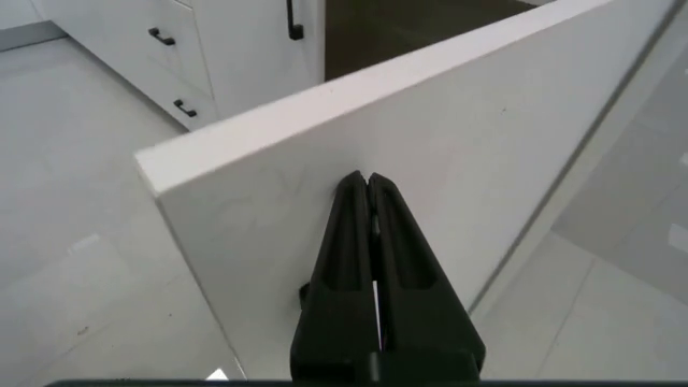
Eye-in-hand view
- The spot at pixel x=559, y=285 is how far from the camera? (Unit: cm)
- 84.5 cm
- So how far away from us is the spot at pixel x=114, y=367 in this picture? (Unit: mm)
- 673 mm
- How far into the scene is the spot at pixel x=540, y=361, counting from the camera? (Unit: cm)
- 71.9 cm
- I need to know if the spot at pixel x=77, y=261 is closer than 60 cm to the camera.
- no
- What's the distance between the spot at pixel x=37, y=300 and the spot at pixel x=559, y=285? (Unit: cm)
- 119.5 cm
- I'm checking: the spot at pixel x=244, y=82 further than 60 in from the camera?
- no
